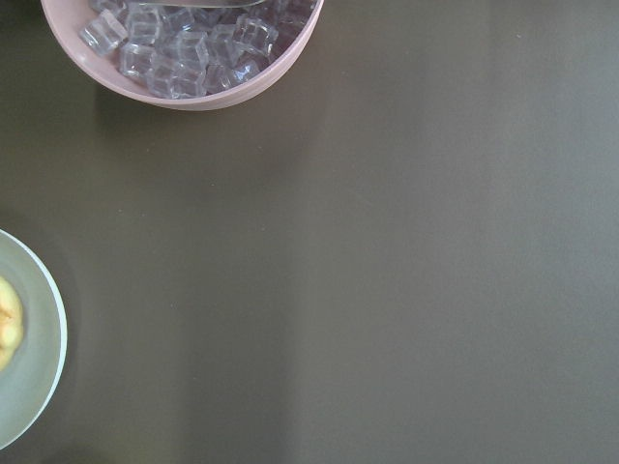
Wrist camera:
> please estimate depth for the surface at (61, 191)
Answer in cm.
39.5 centimetres
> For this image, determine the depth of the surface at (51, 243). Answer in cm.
39.4 centimetres
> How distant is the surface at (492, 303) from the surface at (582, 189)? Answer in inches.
4.6 inches
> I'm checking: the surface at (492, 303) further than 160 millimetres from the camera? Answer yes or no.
Yes
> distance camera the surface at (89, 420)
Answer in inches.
15.1 inches
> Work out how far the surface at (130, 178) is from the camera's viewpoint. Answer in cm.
39.1 centimetres
